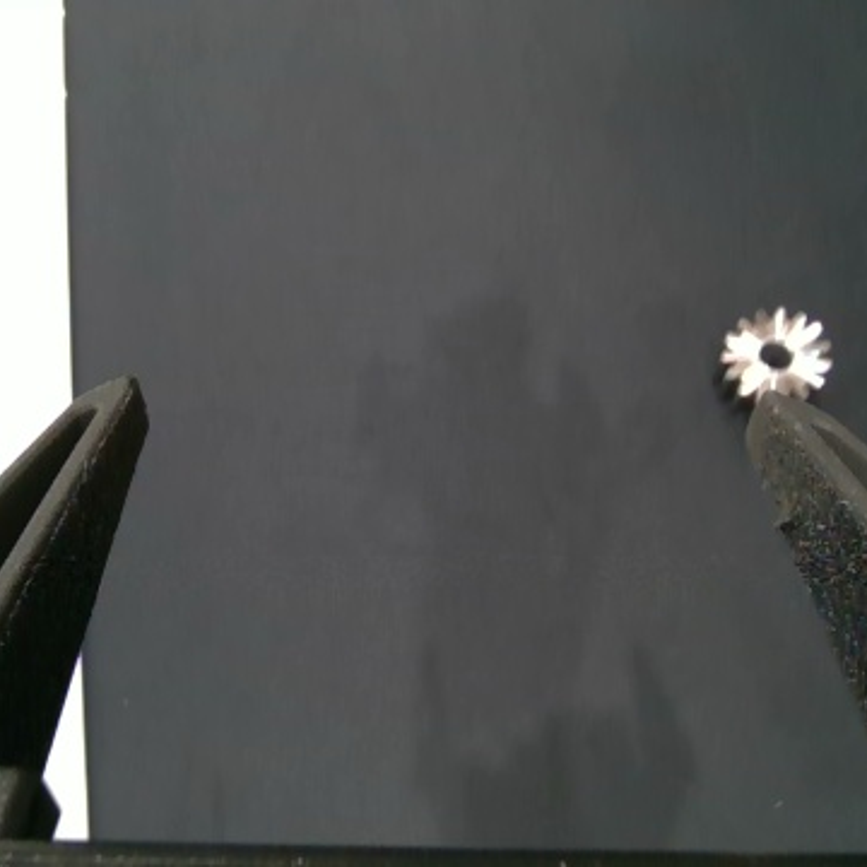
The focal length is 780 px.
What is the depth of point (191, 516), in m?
0.466
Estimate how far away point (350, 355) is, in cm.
47.3
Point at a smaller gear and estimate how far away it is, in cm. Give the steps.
Location: (776, 360)
Opposite edges: (721, 357), (826, 352)
Size in pixels = sqrt((826 - 721)^2 + (357 - 352)^2) = 105 px
True size: about 5.0 cm
Depth = focal length * true size / size in pixels = 780 * 5.0 / 105 = 37.1 cm
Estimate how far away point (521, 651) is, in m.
0.402
